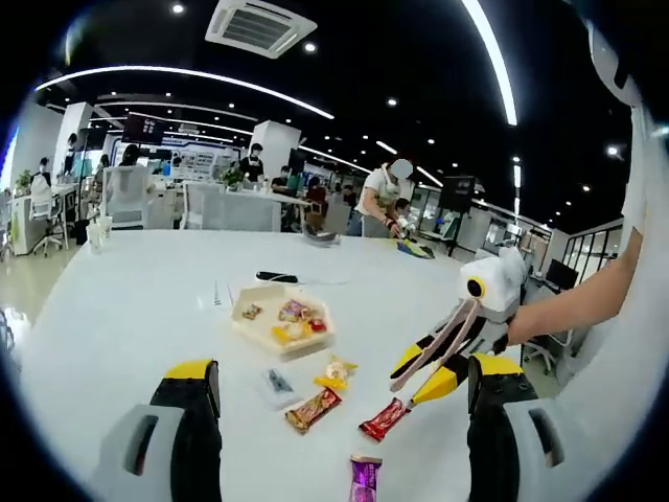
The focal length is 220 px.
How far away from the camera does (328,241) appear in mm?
1082

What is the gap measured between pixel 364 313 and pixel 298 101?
410.8 cm

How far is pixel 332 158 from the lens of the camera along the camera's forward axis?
5616 millimetres

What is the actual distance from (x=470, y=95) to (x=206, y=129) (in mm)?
6640

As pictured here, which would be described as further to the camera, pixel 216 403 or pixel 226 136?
pixel 226 136

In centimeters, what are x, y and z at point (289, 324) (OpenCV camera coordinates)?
(-9.6, 12.8, 40.1)

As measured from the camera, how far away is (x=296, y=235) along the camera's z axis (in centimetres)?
117.2

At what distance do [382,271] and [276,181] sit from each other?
3.980m

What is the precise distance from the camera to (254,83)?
2667 mm

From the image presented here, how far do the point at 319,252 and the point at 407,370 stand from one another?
0.792 metres

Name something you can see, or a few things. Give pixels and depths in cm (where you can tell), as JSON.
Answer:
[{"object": "worktop", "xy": [127, 314]}, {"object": "snack wrappers", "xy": [313, 409], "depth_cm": 24.4}]

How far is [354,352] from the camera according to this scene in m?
0.400

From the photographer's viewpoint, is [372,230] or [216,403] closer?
[216,403]

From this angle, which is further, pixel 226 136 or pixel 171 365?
pixel 226 136

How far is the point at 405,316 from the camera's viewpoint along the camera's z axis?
596mm

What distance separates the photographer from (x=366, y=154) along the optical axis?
552.1 centimetres

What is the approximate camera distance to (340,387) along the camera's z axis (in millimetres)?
299

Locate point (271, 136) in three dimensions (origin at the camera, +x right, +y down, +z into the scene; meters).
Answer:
(-1.711, -3.040, 4.790)
